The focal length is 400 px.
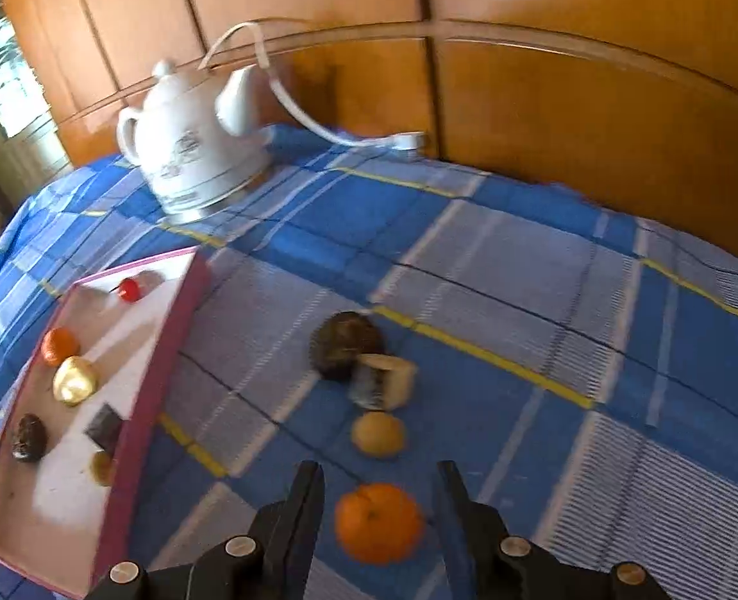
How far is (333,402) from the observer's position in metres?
0.241

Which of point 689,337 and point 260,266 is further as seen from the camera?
point 260,266

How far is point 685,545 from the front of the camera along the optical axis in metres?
0.135

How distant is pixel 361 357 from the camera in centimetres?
22.6

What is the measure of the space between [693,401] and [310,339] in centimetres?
27.5

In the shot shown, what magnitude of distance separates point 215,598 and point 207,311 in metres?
0.287

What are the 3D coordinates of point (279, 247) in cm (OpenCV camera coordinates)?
(-8.1, -4.9, 35.3)

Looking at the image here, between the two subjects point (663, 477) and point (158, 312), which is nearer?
point (663, 477)

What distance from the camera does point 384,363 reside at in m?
0.218

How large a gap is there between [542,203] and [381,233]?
15.7 cm

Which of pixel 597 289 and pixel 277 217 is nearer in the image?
pixel 597 289

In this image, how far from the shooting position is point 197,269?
32.9 centimetres

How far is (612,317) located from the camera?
249mm

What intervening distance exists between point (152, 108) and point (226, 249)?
0.678ft

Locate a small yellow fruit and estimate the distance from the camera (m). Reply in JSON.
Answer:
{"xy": [377, 433], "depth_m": 0.203}

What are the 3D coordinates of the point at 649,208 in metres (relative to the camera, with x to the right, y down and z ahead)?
(0.284, -0.107, 0.325)

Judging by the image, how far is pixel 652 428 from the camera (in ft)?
0.617

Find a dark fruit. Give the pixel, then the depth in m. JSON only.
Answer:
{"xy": [345, 345], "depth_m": 0.241}

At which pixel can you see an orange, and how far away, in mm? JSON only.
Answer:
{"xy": [379, 523], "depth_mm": 155}

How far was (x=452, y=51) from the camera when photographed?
0.345 metres
